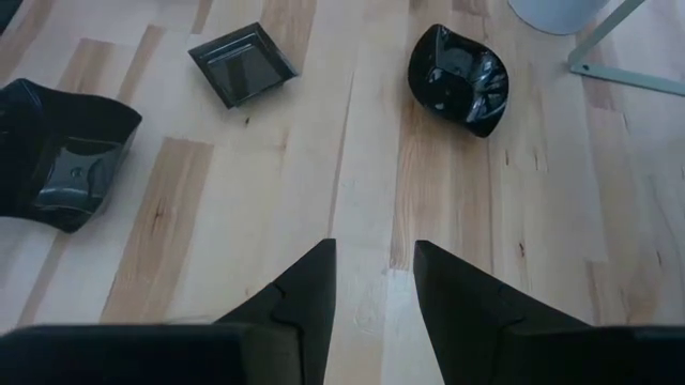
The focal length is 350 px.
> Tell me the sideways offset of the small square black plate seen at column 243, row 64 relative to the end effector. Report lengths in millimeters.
left: 91 millimeters
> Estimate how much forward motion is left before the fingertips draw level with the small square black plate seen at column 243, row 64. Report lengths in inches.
approx. 7.9 inches
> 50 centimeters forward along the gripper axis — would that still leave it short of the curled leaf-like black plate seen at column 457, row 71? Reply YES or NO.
NO
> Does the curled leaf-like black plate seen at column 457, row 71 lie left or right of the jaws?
right
